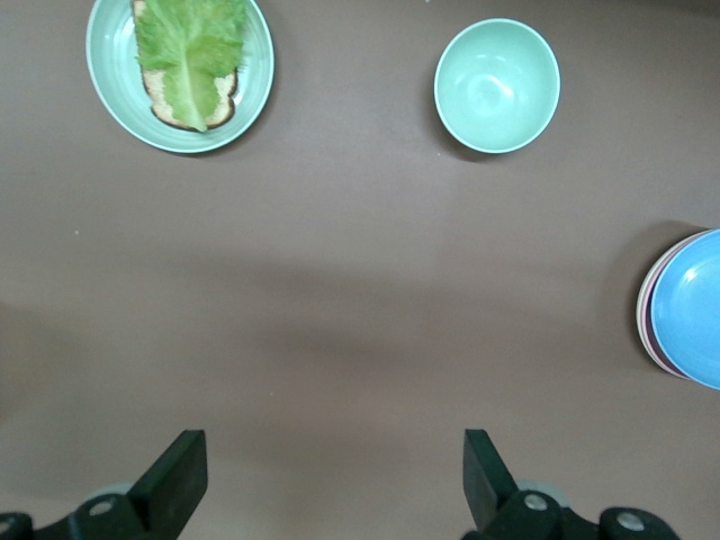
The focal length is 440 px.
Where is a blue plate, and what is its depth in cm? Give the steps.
Pixel: (691, 311)
Edge pixels: (685, 248), (685, 374)
Size in the image = 374 − 248 = 126 px
True size ≈ 15.9 cm
Depth = focal length × true size / size in the image = 440 × 15.9 / 126 = 55.5 cm
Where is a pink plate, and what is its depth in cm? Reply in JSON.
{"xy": [646, 329], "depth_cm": 53.9}
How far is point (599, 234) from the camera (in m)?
0.544
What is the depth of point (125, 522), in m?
0.098
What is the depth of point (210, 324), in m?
0.550
